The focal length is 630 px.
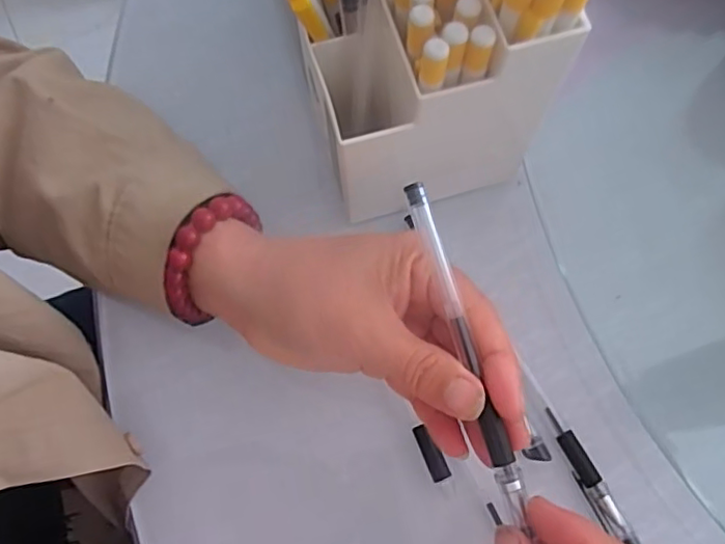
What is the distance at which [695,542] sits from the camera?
0.305 m

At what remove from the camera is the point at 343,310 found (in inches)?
9.52

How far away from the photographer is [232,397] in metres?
0.703

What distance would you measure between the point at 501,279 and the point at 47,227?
9.08 inches

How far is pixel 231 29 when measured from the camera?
1.305ft

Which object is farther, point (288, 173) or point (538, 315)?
point (288, 173)

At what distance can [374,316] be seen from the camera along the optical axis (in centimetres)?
24.2

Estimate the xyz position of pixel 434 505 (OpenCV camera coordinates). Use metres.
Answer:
(0.073, 0.237, 0.633)

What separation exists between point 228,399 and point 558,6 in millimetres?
577

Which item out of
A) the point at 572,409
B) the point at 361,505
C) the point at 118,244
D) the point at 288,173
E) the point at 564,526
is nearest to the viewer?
the point at 564,526

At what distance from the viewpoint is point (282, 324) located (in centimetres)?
24.7

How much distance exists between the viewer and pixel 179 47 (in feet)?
1.294

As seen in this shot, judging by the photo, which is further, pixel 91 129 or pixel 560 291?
pixel 560 291

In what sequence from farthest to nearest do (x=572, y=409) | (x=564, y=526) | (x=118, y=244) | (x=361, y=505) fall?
(x=361, y=505) > (x=572, y=409) > (x=118, y=244) > (x=564, y=526)

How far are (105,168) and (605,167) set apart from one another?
1.299ft

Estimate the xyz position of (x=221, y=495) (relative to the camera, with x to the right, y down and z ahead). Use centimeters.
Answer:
(-15.0, 23.9, 67.6)

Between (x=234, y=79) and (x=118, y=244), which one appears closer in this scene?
(x=118, y=244)

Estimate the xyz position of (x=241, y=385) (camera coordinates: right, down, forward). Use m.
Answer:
(-0.135, 0.127, 0.704)

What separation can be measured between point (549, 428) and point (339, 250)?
148 mm

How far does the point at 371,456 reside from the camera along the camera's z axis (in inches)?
26.40

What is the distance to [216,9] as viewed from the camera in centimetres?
40.3

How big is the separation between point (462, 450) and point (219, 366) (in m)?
0.494
